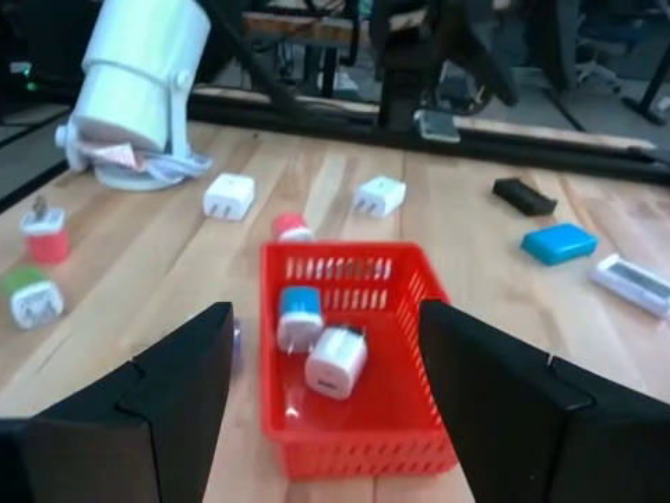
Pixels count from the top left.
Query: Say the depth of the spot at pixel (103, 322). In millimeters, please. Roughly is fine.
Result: 308
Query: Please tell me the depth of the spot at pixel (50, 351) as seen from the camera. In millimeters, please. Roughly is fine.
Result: 281
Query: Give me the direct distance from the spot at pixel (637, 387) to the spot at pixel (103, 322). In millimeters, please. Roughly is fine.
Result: 366
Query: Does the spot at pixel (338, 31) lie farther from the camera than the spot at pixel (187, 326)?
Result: yes
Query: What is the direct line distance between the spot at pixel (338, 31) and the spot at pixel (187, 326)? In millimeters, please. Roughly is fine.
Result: 1567
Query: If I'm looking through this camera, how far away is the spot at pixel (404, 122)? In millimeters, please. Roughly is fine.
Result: 623
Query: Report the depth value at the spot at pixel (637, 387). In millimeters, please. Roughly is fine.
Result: 320
